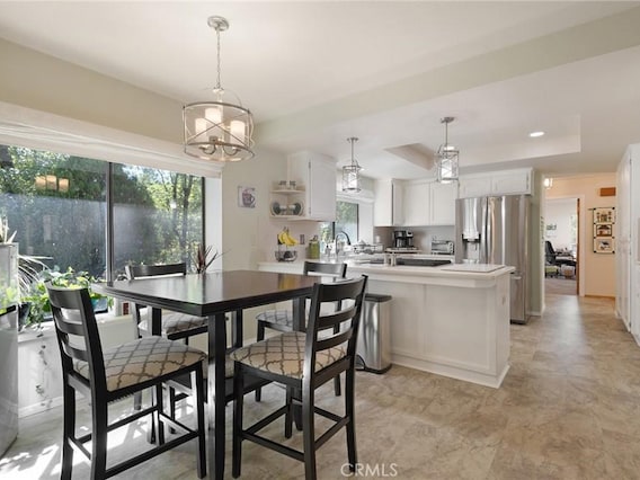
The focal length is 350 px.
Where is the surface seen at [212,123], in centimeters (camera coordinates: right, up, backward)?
(-60, 65, -198)

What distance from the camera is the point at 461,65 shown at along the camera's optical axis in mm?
2494

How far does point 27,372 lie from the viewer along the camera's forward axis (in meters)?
2.36

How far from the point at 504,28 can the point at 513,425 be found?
2.41 m

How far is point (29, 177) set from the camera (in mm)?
2556

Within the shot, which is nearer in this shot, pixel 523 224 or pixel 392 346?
pixel 392 346

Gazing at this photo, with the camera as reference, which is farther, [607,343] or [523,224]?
[523,224]

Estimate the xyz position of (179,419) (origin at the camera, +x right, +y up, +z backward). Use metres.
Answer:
(-0.90, -1.16, -2.27)

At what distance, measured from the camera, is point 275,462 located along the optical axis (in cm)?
181

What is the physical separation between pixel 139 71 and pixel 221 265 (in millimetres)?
1829

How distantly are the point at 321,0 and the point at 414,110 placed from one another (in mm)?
1250

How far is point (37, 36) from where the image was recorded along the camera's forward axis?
225 cm

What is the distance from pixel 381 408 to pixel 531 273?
371 centimetres

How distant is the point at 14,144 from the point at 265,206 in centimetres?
223

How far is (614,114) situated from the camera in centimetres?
286

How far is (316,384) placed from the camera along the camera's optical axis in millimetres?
1525

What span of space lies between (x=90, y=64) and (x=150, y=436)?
8.44 feet

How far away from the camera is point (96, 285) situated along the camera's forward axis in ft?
6.57

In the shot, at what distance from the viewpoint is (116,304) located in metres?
2.88

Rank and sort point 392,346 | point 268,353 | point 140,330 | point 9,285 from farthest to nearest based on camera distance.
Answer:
1. point 392,346
2. point 140,330
3. point 9,285
4. point 268,353

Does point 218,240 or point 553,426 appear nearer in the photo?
point 553,426

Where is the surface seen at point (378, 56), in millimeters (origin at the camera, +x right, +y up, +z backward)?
(409, 1290, -2477)

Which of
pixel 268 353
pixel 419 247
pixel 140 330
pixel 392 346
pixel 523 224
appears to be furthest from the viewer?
pixel 419 247
